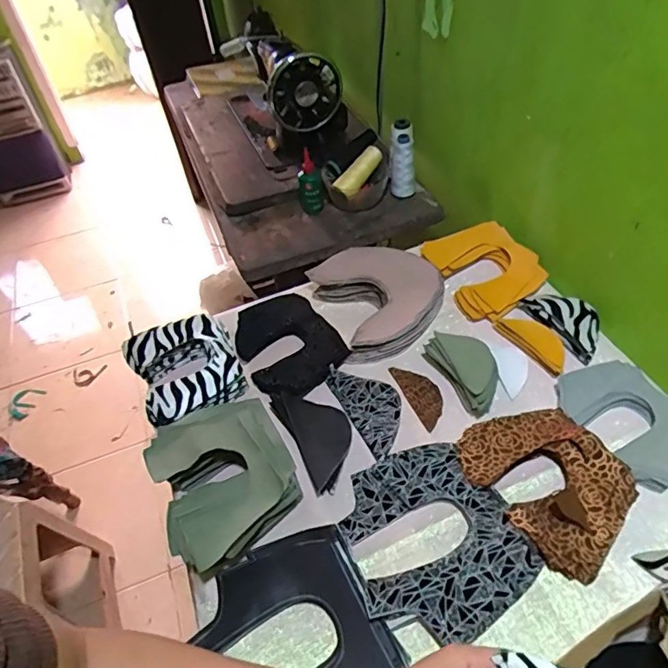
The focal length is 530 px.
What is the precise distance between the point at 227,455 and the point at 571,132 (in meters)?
0.599

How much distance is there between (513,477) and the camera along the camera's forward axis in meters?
0.606

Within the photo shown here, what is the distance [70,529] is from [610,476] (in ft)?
3.545

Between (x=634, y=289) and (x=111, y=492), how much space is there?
1354mm

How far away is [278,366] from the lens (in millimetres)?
720

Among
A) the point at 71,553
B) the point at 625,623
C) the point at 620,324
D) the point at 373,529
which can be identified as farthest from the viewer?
the point at 71,553

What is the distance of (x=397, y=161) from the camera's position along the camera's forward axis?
3.034 feet

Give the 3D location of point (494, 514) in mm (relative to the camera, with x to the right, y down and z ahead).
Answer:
(170, 191, 554)

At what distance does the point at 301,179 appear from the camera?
37.25 inches

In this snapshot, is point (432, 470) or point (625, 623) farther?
point (432, 470)

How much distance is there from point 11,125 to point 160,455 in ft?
7.813

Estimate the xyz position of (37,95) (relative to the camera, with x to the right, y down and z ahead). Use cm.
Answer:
(-134.4, -108.1, 238.4)

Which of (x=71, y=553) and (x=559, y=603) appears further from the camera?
(x=71, y=553)

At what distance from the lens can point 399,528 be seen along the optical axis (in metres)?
0.574

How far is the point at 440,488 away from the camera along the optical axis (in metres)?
0.585

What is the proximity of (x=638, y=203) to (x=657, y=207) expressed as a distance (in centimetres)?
2.5

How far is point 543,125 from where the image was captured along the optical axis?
0.721 metres

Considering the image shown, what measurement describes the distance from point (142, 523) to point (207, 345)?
34.17 inches

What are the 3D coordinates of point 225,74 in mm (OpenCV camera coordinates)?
(-284, -679, 1376)

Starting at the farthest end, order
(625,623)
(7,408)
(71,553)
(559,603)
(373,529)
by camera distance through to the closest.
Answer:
(7,408) → (71,553) → (373,529) → (559,603) → (625,623)

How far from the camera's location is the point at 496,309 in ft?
2.501

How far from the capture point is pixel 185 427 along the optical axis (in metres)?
0.637

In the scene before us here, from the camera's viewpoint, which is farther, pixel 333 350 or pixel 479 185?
pixel 479 185
